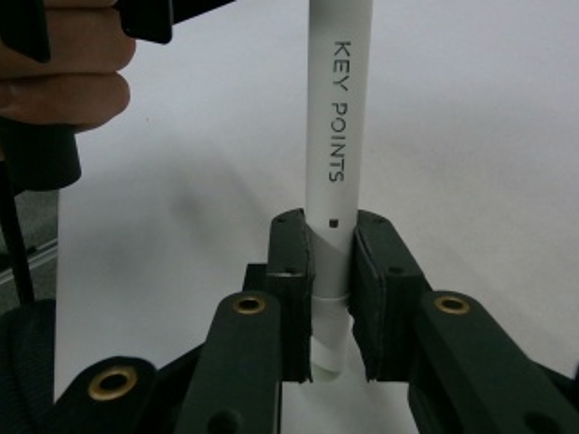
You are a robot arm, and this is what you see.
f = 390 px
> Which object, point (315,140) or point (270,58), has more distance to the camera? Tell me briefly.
My answer is point (270,58).
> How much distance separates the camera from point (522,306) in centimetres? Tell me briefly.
Somewhere near 12.9 centimetres.
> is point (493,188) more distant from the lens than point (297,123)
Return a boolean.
False
